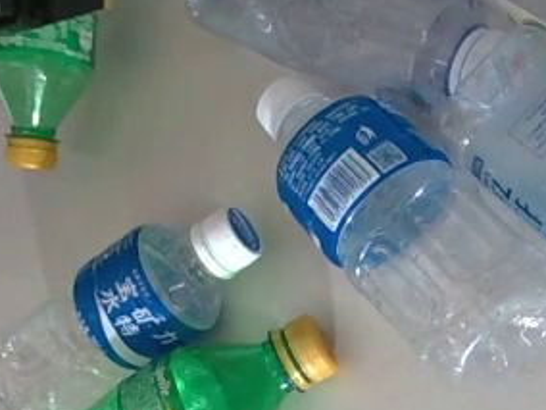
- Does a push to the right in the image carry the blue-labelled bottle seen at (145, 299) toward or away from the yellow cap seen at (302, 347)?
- toward
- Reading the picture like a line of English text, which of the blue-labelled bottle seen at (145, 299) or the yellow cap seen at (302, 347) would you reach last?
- the yellow cap
